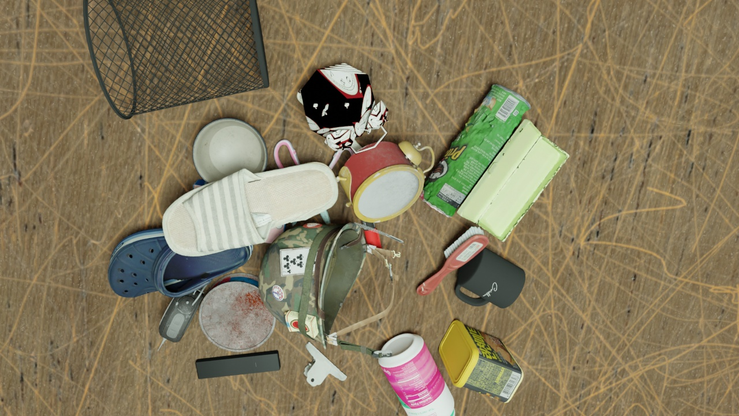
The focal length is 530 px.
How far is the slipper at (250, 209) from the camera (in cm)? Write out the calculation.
Opposite edges: (166, 242), (334, 173)
Actual span across the view ~ 27.6 cm
Span in the image = sqrt((334 - 166)**2 + (242 - 173)**2) = 182 px
Depth = focal length * actual span / span in the image = 530 * 27.6 / 182 = 80.4 cm
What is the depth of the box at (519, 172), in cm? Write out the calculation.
Opposite edges: (547, 138), (480, 227)
Actual span across the view ~ 18.7 cm
Span in the image = sqrt((547 - 480)**2 + (227 - 138)**2) = 111 px
Depth = focal length * actual span / span in the image = 530 * 18.7 / 111 = 89.3 cm
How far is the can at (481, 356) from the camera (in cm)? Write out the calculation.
Opposite edges: (439, 344), (521, 381)
Actual span across the view ~ 15.7 cm
Span in the image = sqrt((521 - 439)**2 + (381 - 344)**2) = 90 px
Depth = focal length * actual span / span in the image = 530 * 15.7 / 90 = 92.5 cm
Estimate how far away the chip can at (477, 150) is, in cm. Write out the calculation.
Opposite edges: (514, 92), (433, 208)
Actual span across the view ~ 23.1 cm
Span in the image = sqrt((514 - 433)**2 + (208 - 92)**2) = 141 px
Depth = focal length * actual span / span in the image = 530 * 23.1 / 141 = 86.8 cm
